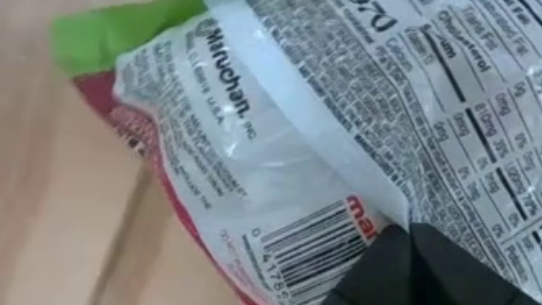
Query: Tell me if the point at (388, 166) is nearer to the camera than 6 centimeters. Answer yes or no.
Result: no
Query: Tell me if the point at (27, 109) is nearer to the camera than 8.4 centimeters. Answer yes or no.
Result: no
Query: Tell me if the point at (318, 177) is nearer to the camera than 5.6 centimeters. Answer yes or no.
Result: no
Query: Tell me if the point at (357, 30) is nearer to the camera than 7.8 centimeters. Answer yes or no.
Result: no
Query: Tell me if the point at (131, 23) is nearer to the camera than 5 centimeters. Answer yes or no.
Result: no
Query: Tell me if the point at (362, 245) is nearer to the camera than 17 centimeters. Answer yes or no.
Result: yes
